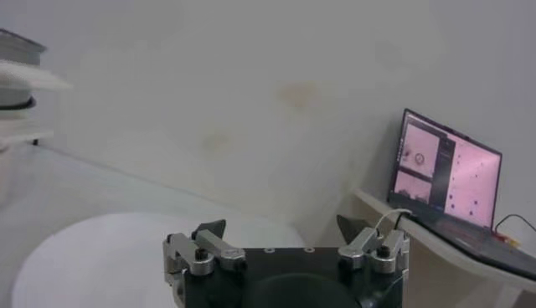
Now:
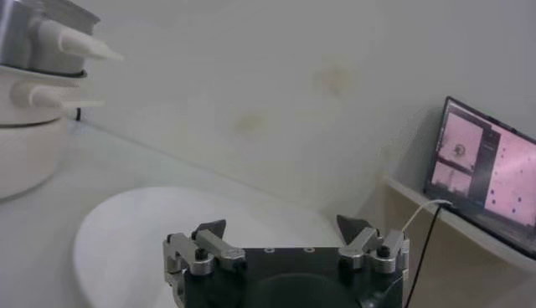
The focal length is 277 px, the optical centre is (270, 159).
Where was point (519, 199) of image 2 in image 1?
[475, 202]
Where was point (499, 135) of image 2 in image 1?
[454, 143]
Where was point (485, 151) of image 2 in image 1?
[442, 159]
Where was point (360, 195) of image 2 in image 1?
[329, 206]
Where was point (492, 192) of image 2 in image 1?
[450, 197]
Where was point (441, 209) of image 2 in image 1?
[402, 218]
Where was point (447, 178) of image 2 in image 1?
[409, 186]
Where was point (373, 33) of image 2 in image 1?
[333, 51]
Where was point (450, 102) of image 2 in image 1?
[408, 114]
